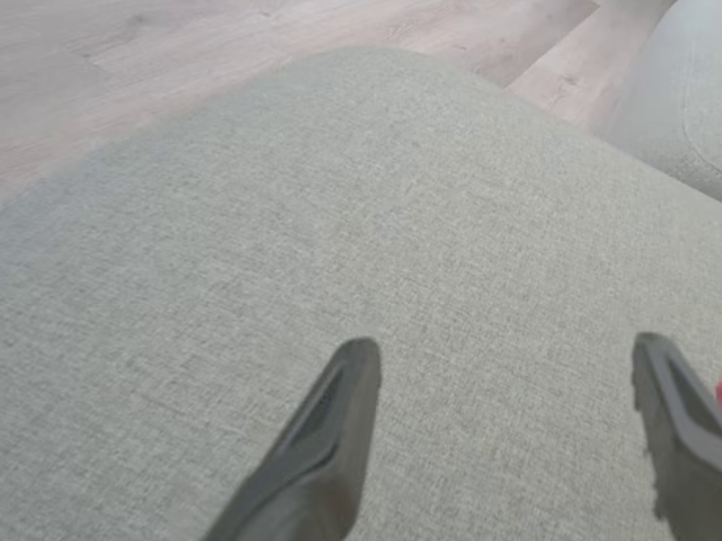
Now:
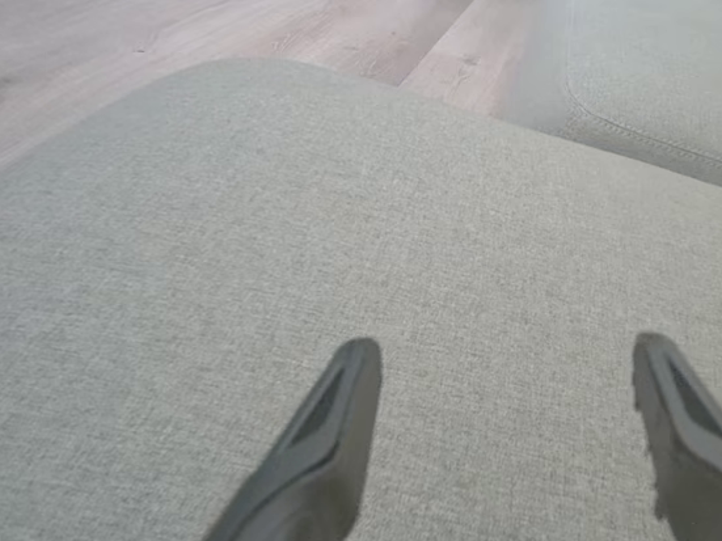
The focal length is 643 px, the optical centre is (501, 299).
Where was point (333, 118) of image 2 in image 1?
[480, 124]
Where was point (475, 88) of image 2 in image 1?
[571, 108]
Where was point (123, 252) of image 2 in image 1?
[293, 219]
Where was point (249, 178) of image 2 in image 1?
[405, 169]
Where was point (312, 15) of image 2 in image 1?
[428, 8]
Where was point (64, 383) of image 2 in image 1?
[239, 335]
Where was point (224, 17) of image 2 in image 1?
out of view
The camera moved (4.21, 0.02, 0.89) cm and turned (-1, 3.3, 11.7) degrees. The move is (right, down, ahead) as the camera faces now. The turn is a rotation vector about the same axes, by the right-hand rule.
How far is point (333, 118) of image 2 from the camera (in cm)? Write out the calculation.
Same point in image 1: (480, 124)
Lens distortion: small
Corrected for the turn = (480, 124) rotated by (1, -3.3, -11.7) degrees = (406, 123)
Parallax in x = 406 - 333 = 73 px
Pixels from centre = 406 - 501 = -95 px
Depth = (focal length · move right - pixels from centre · move ahead) / parallax = (643 · 4.21 - (-95) · 0.89) / 73 = (2707.03 - (-84.55)) / 73 = 2791.58 / 73 = 38.2 cm
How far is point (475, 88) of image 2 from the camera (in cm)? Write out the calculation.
Same point in image 1: (571, 108)
Lens distortion: small
Corrected for the turn = (571, 108) rotated by (1, -3.3, -11.7) degrees = (493, 90)
Parallax in x = 493 - 475 = 18 px
Pixels from centre = 493 - 501 = -8 px
Depth = (focal length · move right - pixels from centre · move ahead) / parallax = (643 · 4.21 - (-8) · 0.89) / 18 = (2707.03 - (-7.12)) / 18 = 2714.15 / 18 = 150.8 cm
